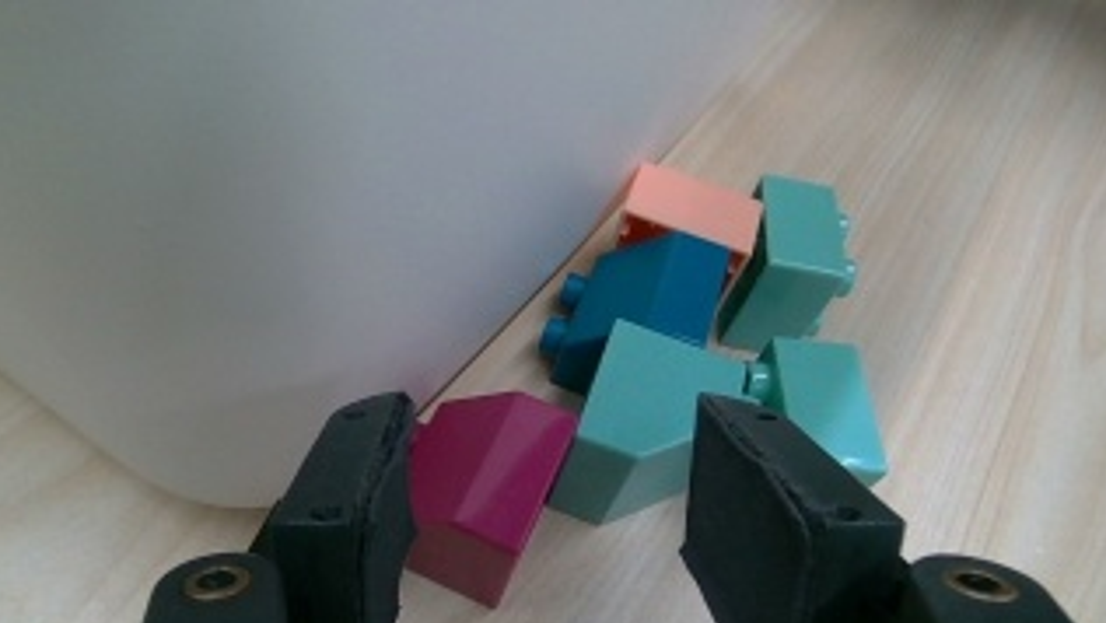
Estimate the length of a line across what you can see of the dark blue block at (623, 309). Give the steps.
Actual span ≈ 4.6 cm
Edges: (541, 343), (726, 269)
Apparent span = √((726 − 541)² + (343 − 269)²) = 199 px
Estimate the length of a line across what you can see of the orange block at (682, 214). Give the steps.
Actual span ≈ 3.2 cm
Edges: (623, 200), (755, 233)
Apparent span = √((755 − 623)² + (233 − 200)²) = 136 px
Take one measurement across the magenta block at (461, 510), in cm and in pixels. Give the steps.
Actual span ≈ 4.1 cm
Edges: (432, 578), (513, 393)
Apparent span = √((513 − 432)² + (578 − 393)²) = 202 px
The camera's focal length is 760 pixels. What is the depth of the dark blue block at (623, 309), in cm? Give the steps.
Distance from the camera = focal length × actual span ÷ apparent span = 760 × 4.6 ÷ 199 = 17.6 cm
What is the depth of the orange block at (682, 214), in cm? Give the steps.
Distance from the camera = focal length × actual span ÷ apparent span = 760 × 3.2 ÷ 136 = 17.9 cm
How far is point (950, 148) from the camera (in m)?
0.259
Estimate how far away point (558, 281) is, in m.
0.205
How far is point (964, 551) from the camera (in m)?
0.176
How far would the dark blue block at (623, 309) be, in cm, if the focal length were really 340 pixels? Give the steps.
Distance from the camera = focal length × actual span ÷ apparent span = 340 × 4.6 ÷ 199 = 7.9 cm
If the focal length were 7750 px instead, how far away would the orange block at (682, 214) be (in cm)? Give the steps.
Distance from the camera = focal length × actual span ÷ apparent span = 7750 × 3.2 ÷ 136 = 182.4 cm
